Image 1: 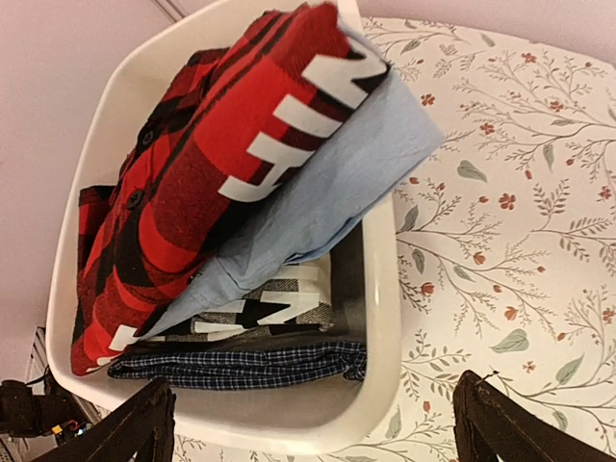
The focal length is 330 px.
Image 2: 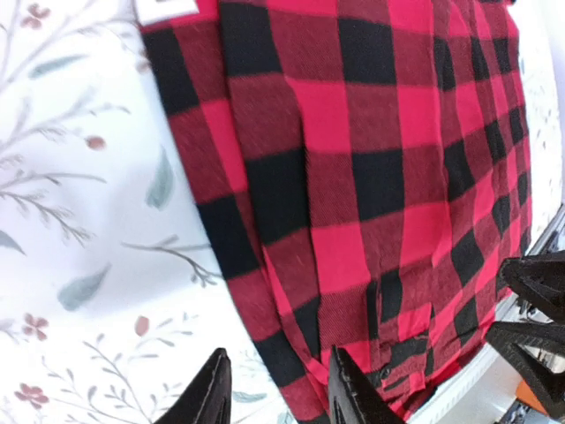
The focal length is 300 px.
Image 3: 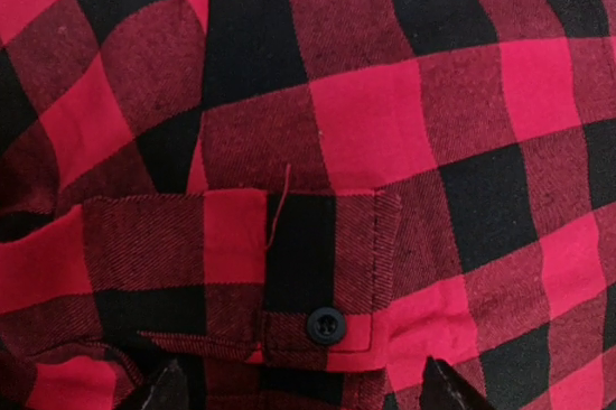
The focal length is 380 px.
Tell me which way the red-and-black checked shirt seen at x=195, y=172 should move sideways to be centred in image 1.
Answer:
right
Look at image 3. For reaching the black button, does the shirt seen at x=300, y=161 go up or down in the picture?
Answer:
down
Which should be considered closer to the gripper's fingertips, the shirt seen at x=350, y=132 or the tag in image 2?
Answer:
shirt
